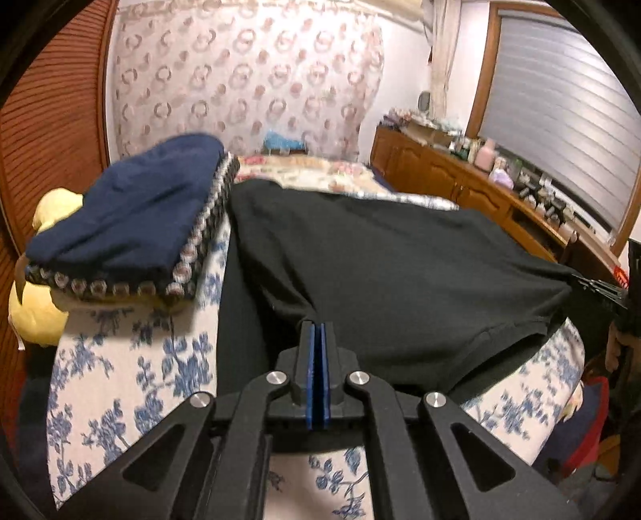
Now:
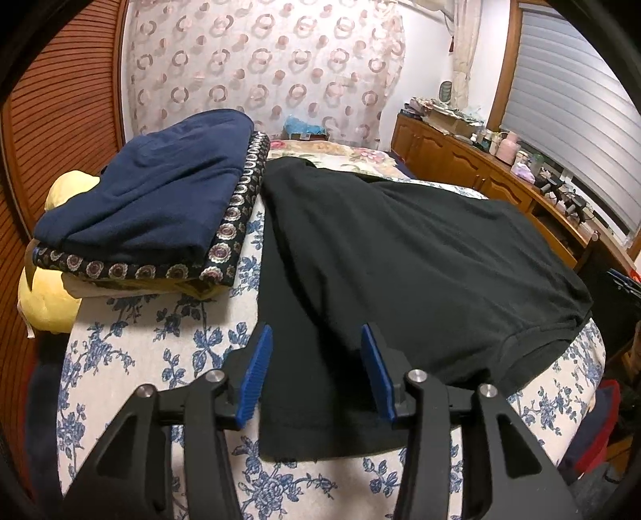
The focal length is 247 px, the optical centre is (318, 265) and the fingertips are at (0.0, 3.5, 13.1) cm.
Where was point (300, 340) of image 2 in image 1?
[253, 348]
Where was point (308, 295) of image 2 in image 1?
[269, 306]
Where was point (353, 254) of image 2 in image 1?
[307, 271]
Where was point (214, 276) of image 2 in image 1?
[178, 293]
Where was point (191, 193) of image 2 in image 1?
[160, 218]
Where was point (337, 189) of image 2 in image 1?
[295, 210]
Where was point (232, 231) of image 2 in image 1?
[194, 253]
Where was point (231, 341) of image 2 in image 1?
[194, 348]
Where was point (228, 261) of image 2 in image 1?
[190, 279]
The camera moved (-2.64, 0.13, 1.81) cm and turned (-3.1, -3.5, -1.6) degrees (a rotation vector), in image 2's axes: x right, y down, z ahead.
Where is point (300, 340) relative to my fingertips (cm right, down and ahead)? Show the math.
Same point in image 1: (253, 348)
Lens distortion: too large to triangulate
Estimated depth ≈ 15.6 cm
Right of the camera ≈ -1.2 cm
Down from the camera ≈ 4.9 cm
From the fingertips = (right, down, depth) - fingertips = (-1.2, 4.9, 15.6) - (0.0, 3.5, 13.1) = (-1.2, 1.4, 2.5) cm
Would closing now pinch that exact spot? no
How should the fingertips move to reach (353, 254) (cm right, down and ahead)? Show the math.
Same point in image 1: (307, 271)
Lens distortion: small
With the camera's turn undone = (307, 271) rotated by (3.1, 3.5, 1.6) degrees = (322, 258)
Shift in x = 322 - 353 = -31 px
Pixels from centre = 322 - 318 = 4 px
Depth = (focal length × move right - pixels from centre × move ahead) / shift = (247 × (-2.64) - 4 × 1.81) / (-31) = (-652.08 - 7.24) / (-31) = -659.32 / (-31) = 21.3 cm
Right of the camera = (x - centre x) × depth / focal length = (353 - 318) × 21.3 / 247 = 3.0 cm
Down from the camera = (y - centre y) × depth / focal length = (254 - 265) × 21.3 / 247 = -0.9 cm
From the fingertips = (right, down, depth) - fingertips = (3.0, -0.9, 21.3) - (0.0, 3.5, 13.1) = (3.0, -4.4, 8.2) cm
Would closing now pinch that exact spot? no
